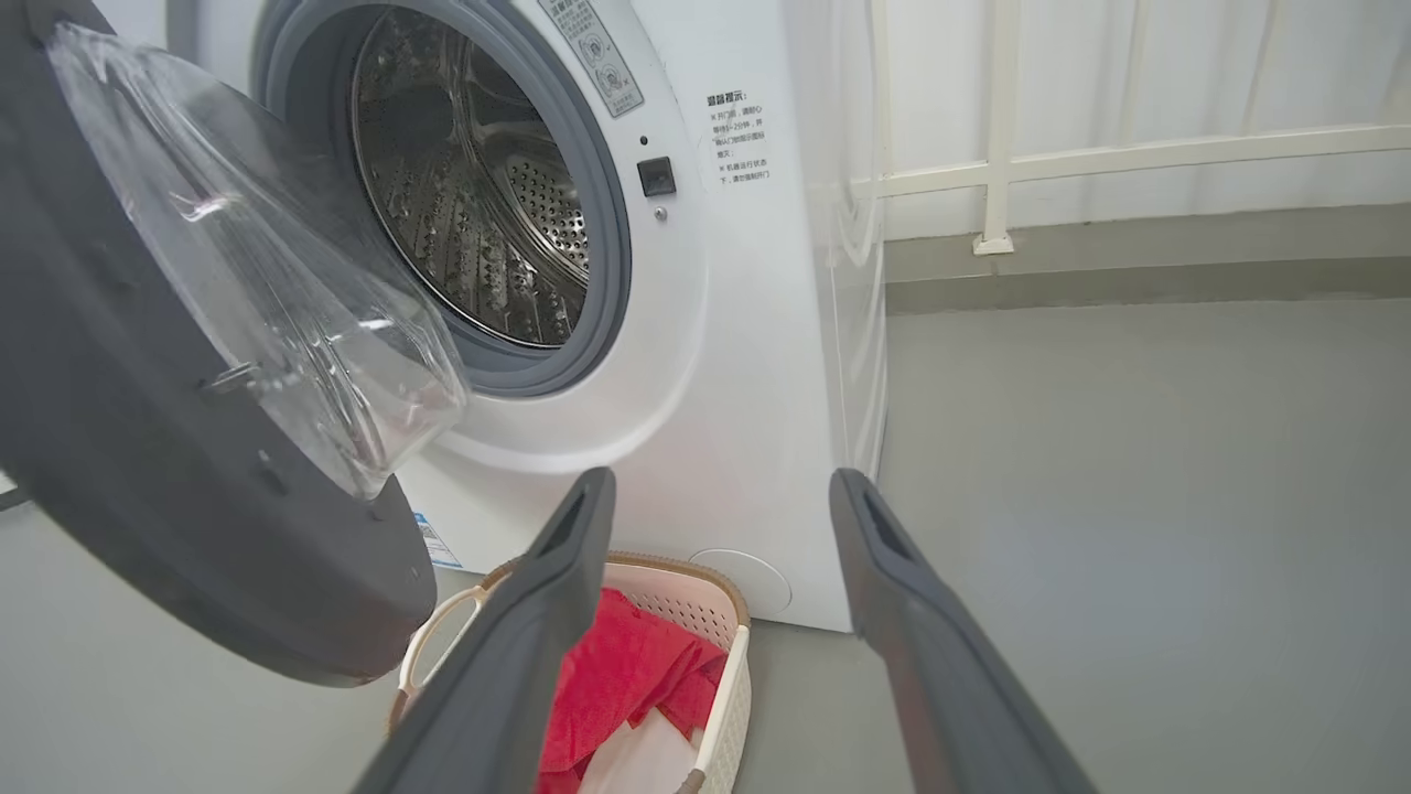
<question>Would you say the printed notice seen at (x=736, y=114) or the white railing seen at (x=1006, y=169) is farther from the camera?
a) the printed notice
b) the white railing</question>
<answer>b</answer>
<question>the printed notice seen at (x=736, y=114) how wide
a) 0.05m
b) 0.07m
c) 0.03m</question>
<answer>c</answer>
<question>How far would I have to move to get from the white railing seen at (x=1006, y=169) to the red garment seen at (x=639, y=668) in a straight line?
a) 0.65m
b) 1.46m
c) 0.44m
d) 0.98m</question>
<answer>d</answer>
<question>depth from camera for the red garment seen at (x=639, y=668)
a) 0.63m
b) 0.97m
c) 0.42m
d) 1.48m</question>
<answer>c</answer>
